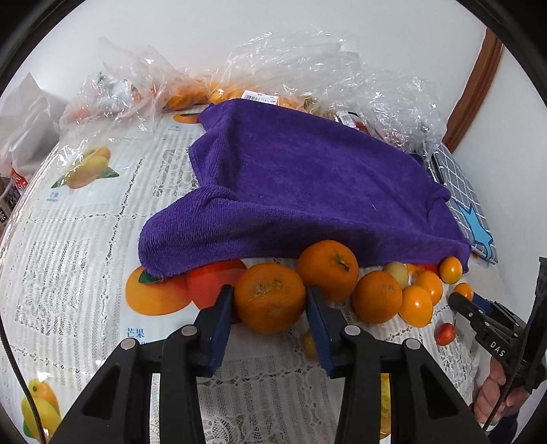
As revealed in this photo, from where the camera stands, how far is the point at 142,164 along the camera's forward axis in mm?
176

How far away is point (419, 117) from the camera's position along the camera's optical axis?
0.284 meters

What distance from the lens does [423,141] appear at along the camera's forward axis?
12.43 inches

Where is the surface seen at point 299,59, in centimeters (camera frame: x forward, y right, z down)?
(28.0, 5.3, -32.5)

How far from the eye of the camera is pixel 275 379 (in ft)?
0.338

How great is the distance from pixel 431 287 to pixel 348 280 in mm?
105

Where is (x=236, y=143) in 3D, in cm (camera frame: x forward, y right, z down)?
(20.9, -3.6, -10.0)

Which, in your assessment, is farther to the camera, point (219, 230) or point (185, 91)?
point (185, 91)

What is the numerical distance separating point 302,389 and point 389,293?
8.7 cm

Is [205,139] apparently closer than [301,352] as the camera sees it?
No

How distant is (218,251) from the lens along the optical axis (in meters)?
0.135

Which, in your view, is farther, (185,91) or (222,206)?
(185,91)

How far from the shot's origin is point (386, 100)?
0.310 m

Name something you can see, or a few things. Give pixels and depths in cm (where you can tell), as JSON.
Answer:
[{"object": "purple towel", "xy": [308, 191], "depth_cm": 20.3}, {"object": "dimpled orange", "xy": [270, 297], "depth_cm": 10.0}, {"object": "tablecloth", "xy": [68, 239]}]

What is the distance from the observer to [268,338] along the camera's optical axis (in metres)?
0.118

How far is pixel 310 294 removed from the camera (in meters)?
0.105

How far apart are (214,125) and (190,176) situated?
0.241 feet

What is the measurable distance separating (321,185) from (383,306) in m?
0.140
